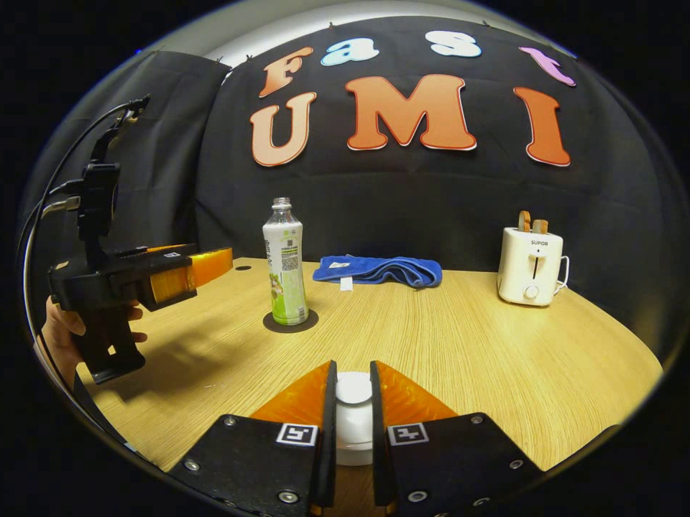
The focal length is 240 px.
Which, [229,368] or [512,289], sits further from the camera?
[512,289]

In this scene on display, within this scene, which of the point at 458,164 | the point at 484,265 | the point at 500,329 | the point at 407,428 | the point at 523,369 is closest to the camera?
the point at 407,428

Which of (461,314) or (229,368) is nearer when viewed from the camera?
(229,368)

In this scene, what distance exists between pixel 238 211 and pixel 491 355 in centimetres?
92.3

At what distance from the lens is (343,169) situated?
2.063ft

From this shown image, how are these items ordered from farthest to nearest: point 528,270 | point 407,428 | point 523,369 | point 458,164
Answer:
point 458,164 > point 528,270 > point 523,369 > point 407,428

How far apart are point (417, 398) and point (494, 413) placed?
144mm

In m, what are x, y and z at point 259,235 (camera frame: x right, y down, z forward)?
(-0.322, -0.098, 0.813)

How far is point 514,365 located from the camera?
197mm

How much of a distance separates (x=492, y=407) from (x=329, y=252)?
2.167 ft

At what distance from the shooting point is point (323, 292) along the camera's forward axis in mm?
518

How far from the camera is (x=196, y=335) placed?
307mm

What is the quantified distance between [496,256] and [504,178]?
255 millimetres

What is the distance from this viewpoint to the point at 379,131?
555mm

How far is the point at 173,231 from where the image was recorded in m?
0.752

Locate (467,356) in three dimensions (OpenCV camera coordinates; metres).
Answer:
(0.160, 0.145, 0.242)

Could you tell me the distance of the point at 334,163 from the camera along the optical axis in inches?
24.85

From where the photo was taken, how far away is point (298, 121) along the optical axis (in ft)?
2.050

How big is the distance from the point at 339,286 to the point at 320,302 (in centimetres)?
11.0

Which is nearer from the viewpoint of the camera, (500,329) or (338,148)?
(500,329)

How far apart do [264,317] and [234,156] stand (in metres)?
0.759

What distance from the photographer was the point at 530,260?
1.086ft

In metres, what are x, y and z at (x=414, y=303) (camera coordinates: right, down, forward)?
(0.140, 0.102, 0.438)
